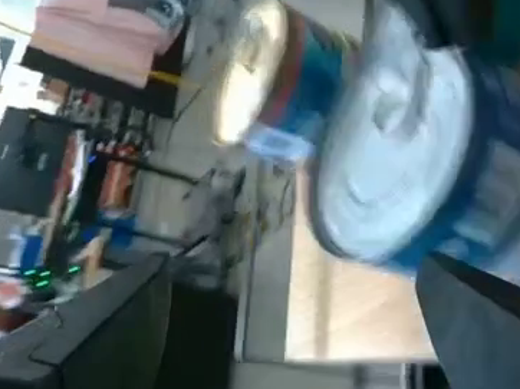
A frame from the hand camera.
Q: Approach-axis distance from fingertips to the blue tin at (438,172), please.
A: 3.2 centimeters
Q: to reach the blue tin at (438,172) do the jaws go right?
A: Yes
